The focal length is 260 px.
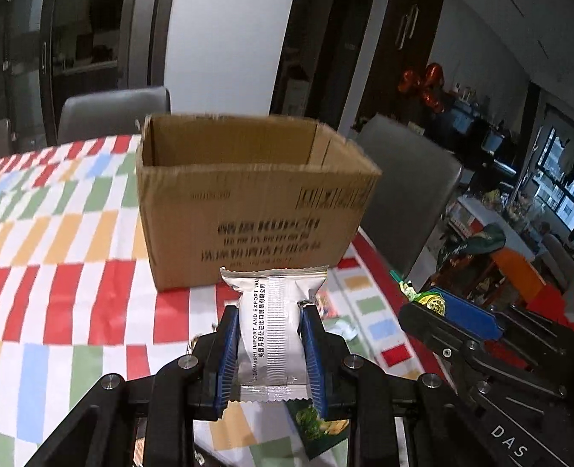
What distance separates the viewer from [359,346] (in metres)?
0.27

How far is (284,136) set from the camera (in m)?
0.34

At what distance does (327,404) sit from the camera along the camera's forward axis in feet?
0.21

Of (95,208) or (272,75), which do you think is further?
(272,75)

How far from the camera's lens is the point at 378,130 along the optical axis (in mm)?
762

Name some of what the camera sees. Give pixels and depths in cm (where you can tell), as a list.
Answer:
- tablecloth (39,255)
- open cardboard box (248,208): 22.4 cm
- silver snack packet (271,328): 10.5 cm

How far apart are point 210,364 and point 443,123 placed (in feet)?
11.12

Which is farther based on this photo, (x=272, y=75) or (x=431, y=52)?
(x=431, y=52)

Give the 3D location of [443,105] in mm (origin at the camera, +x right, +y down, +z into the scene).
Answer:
(1604, -1314, 2089)

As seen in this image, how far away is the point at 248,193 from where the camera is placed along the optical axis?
213 mm

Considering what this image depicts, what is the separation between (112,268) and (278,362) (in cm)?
26.6

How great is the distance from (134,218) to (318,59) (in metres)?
3.48

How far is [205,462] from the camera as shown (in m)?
0.14

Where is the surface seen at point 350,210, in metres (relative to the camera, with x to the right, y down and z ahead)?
(0.067, -0.025, 0.272)

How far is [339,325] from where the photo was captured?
280 mm

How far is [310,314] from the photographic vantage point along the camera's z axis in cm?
10.9

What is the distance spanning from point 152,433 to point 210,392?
2.5 centimetres

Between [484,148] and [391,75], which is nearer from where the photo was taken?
[391,75]
